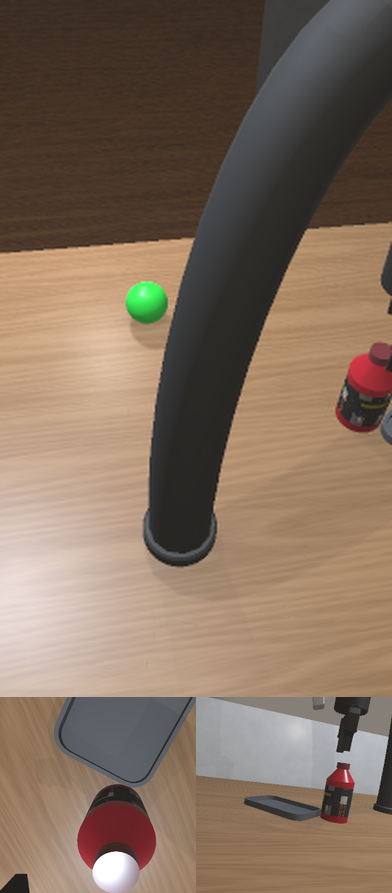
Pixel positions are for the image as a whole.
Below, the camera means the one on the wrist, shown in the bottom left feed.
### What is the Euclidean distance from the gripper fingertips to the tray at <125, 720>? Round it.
Approx. 19 centimetres

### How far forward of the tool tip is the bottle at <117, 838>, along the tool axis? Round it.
Approx. 4 centimetres

